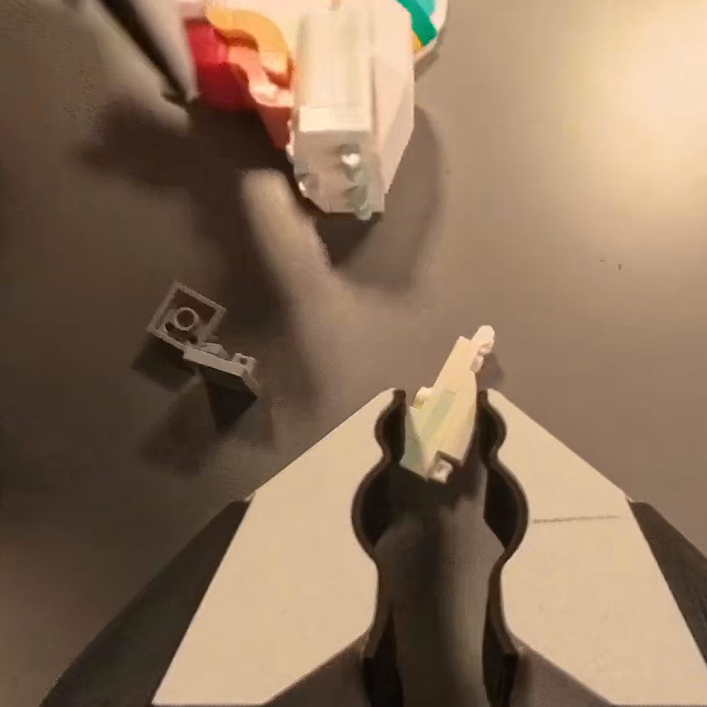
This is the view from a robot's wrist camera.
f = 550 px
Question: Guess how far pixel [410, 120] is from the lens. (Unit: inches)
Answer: 7.1 inches.

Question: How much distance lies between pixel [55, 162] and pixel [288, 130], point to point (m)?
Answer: 0.077 metres.

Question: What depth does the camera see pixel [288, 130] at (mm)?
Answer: 178 millimetres.

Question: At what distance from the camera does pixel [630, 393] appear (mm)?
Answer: 151 millimetres.

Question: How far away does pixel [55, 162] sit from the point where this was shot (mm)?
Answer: 202 millimetres.

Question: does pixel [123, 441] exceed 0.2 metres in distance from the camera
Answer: No.

